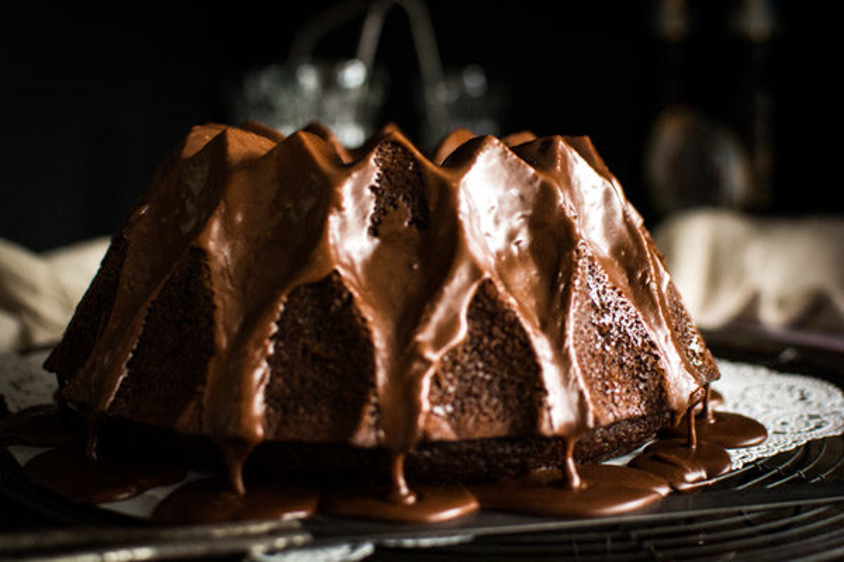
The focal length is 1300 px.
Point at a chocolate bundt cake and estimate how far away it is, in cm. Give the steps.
Location: (383, 305)
Edge pixels: (85, 299), (687, 316)
Size in the image = √((687 − 85)² + (316 − 299)²) = 602 px
Real size ≈ 22.5 cm
Depth = focal length × real size / size in the image = 1300 × 22.5 / 602 = 48.6 cm
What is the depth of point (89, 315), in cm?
53.7
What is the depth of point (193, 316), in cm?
48.9
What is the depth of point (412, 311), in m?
0.47
